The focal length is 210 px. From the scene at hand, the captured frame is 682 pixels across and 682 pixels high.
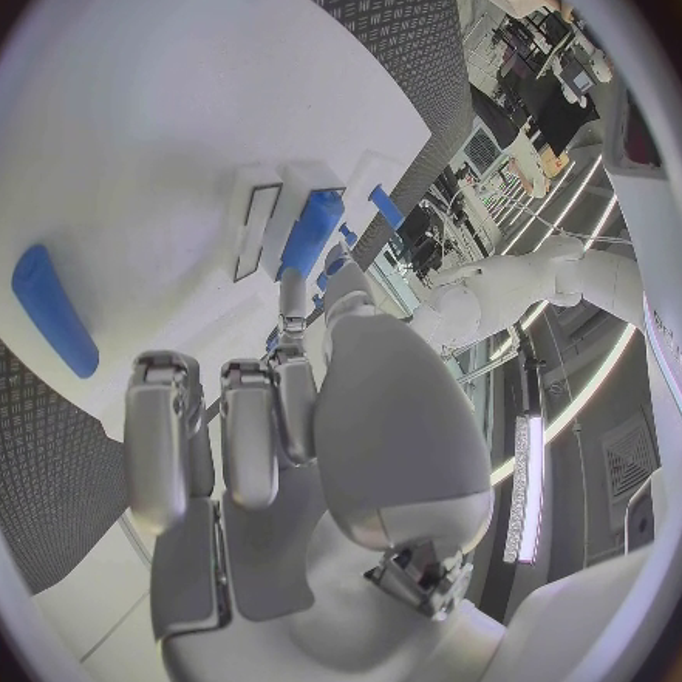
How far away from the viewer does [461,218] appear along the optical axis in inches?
26.02

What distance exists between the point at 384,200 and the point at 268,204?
155 mm

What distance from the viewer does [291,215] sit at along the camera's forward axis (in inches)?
4.34

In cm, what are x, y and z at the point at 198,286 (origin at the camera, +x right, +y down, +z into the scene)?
(-8.7, -2.7, 10.8)

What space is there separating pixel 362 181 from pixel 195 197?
0.524 ft

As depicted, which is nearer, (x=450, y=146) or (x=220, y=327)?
(x=220, y=327)

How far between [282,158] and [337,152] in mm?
49

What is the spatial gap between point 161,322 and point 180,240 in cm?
4.9

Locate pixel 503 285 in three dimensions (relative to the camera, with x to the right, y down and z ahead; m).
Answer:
(0.295, -0.080, 0.308)

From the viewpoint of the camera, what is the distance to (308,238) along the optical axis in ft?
0.401

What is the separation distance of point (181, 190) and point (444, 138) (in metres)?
0.419

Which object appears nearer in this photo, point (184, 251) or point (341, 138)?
point (184, 251)

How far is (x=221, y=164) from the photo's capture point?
0.216ft

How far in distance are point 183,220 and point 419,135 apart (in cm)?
26.2

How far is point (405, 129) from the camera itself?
0.527 feet

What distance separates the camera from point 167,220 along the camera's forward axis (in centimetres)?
6.1

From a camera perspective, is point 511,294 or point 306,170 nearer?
point 306,170

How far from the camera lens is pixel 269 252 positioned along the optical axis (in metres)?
0.127

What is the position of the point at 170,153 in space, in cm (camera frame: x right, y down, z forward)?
(-5.7, -5.2, 4.5)

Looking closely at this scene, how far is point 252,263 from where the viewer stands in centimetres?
12.3

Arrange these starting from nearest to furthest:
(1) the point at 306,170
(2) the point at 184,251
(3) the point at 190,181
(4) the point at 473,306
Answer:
(3) the point at 190,181 → (2) the point at 184,251 → (1) the point at 306,170 → (4) the point at 473,306

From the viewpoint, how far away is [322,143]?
0.338 ft

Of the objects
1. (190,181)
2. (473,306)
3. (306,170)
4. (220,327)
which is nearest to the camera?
(190,181)
